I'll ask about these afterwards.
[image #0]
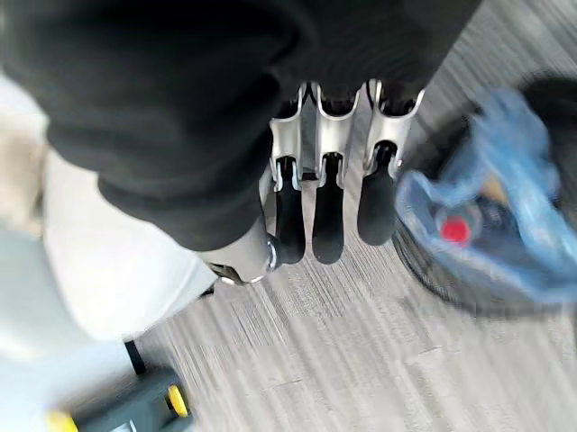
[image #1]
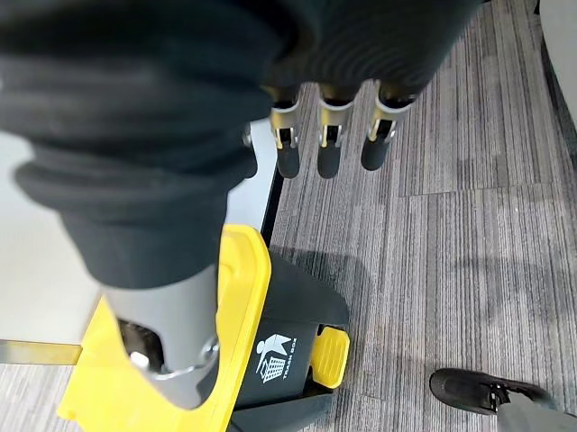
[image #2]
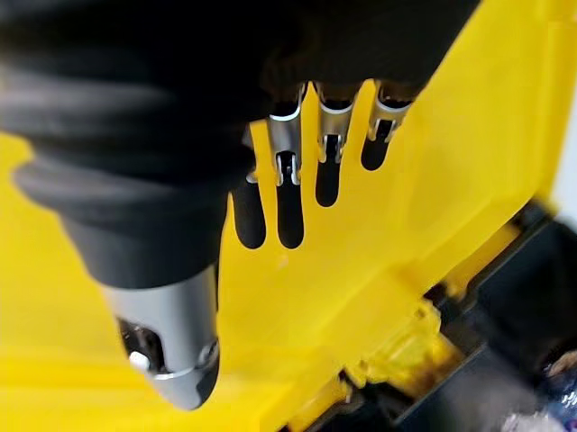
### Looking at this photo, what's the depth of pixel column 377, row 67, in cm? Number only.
6.5

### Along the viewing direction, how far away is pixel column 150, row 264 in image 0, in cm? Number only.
41.6

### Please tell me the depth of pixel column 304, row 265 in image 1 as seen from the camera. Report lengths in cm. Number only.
75.7

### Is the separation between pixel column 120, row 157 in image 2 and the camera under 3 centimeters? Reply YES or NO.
NO

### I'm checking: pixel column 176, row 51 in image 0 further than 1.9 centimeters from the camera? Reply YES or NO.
YES

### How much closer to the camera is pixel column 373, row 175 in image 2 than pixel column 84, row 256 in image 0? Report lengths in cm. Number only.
27.0

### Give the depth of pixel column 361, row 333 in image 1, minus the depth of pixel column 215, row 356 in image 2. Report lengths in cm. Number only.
55.1

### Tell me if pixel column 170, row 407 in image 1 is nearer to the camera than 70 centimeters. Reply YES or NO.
YES

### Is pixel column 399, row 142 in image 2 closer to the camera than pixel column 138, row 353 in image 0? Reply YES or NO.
YES

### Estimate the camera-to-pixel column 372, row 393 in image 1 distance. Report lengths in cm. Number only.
57.5

